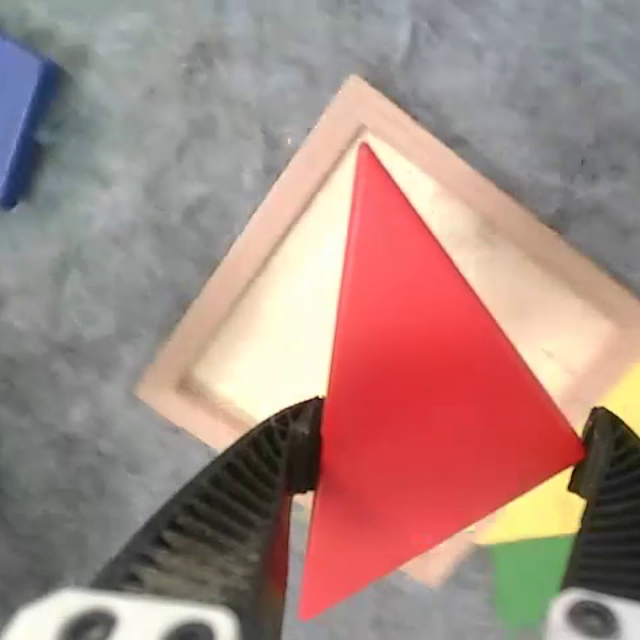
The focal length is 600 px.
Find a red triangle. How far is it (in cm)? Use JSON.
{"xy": [444, 443], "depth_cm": 11.2}
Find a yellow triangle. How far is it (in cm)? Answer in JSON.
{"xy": [547, 512], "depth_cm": 20.4}
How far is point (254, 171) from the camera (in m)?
0.188
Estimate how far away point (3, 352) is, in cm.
20.5
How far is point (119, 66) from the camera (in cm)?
18.3
